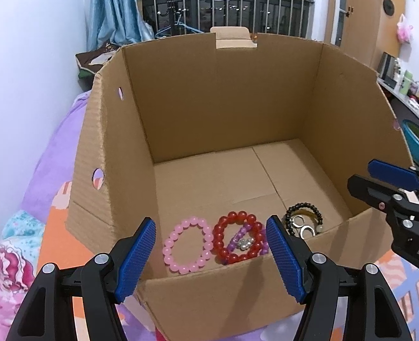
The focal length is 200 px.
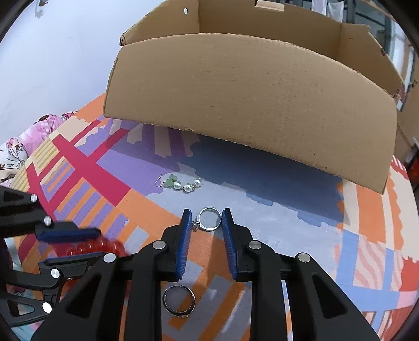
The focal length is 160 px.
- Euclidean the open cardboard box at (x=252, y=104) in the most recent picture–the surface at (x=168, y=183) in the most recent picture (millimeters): 92
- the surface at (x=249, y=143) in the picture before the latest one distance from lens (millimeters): 326
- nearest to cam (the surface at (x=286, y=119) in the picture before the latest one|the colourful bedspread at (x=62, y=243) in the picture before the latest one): colourful bedspread at (x=62, y=243) in the picture before the latest one
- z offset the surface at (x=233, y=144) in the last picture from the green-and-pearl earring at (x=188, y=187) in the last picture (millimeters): 37
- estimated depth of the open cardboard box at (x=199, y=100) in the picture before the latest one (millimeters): 255
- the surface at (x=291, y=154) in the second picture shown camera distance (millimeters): 97
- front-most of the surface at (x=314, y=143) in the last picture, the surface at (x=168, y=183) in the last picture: surface at (x=314, y=143) in the last picture
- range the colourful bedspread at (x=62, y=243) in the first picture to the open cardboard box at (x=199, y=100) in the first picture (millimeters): 294
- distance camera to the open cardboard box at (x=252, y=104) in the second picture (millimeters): 99
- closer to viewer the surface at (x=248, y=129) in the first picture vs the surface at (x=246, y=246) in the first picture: surface at (x=246, y=246) in the first picture
